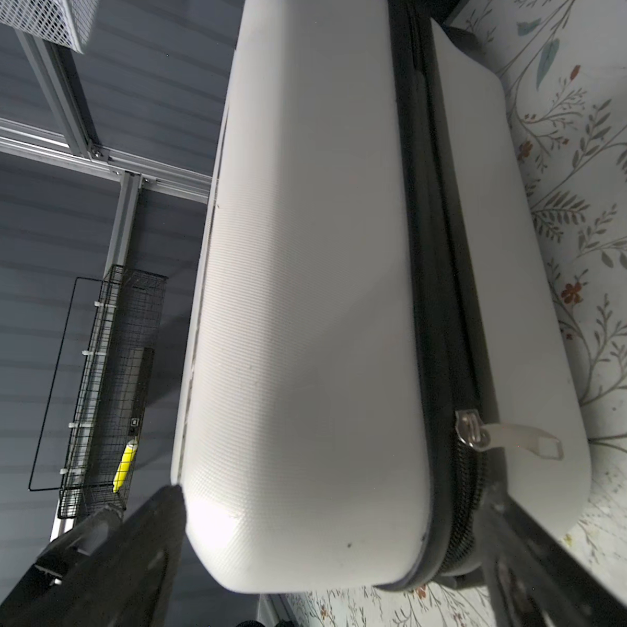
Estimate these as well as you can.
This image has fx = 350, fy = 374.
Q1. If the metal zipper slider at [483, 436] were knocked directly away from the luggage at [374, 336], would it slide toward the left or right edge of the picture?
A1. Right

Q2. In the picture, is moving to the metal zipper slider at [483, 436] from the centre a move towards or away from the left edge?
A2. Away from

Q3. Viewing this photo on a small screen that starts at the top and scrolls down, which of the metal zipper slider at [483, 436] or the luggage at [374, 336] comes into view last?
A3. The metal zipper slider

